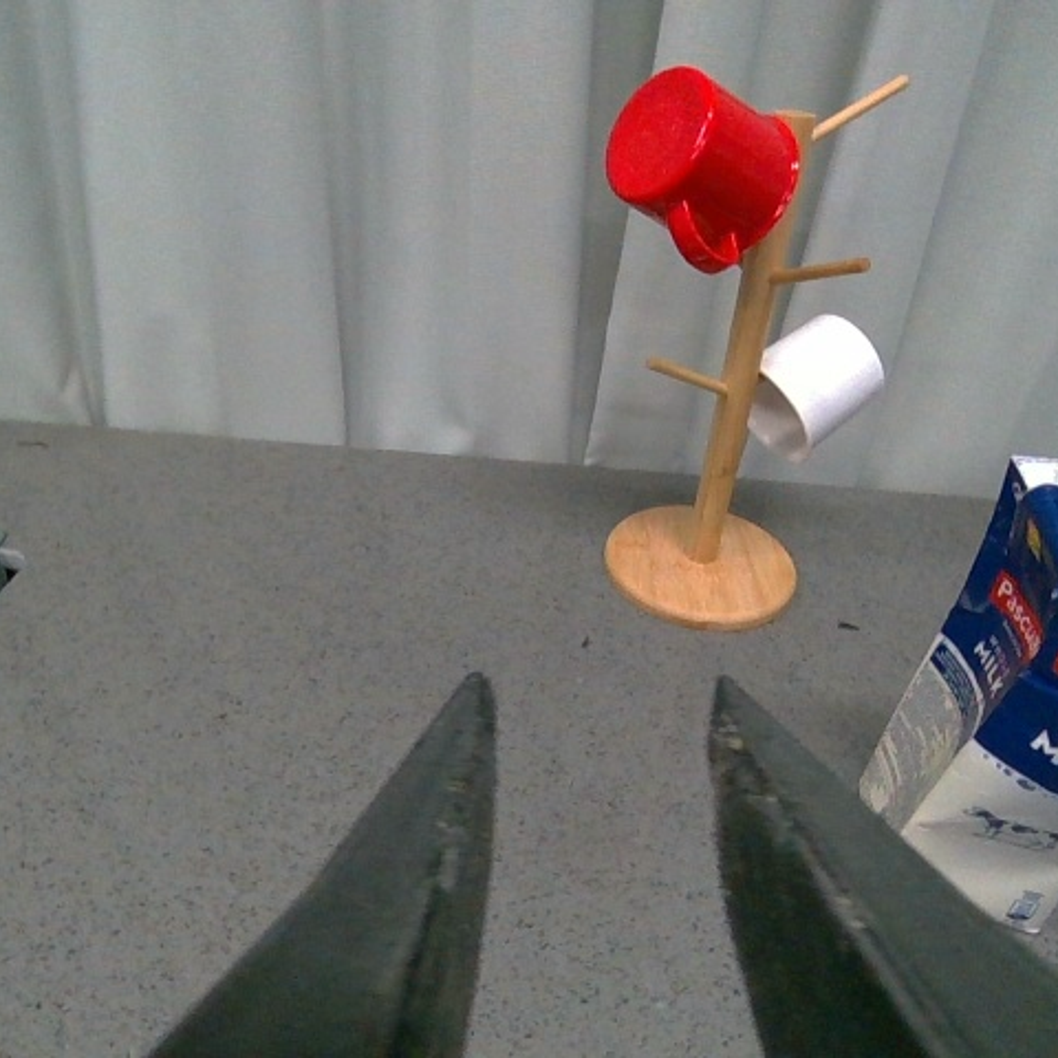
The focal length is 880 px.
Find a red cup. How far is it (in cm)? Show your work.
Location: (697, 155)
Edges: (633, 94), (774, 226)
Span in the image = √((774 - 633)² + (226 - 94)²) = 193 px
Actual span ≈ 9.4 cm
Distance = focal length · actual span / span in the image = 880 · 9.4 / 193 = 42.9 cm
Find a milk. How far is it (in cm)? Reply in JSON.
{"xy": [1050, 684], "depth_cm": 30.7}
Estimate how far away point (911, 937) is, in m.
0.063
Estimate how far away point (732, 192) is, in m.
0.416
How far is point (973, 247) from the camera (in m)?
0.615
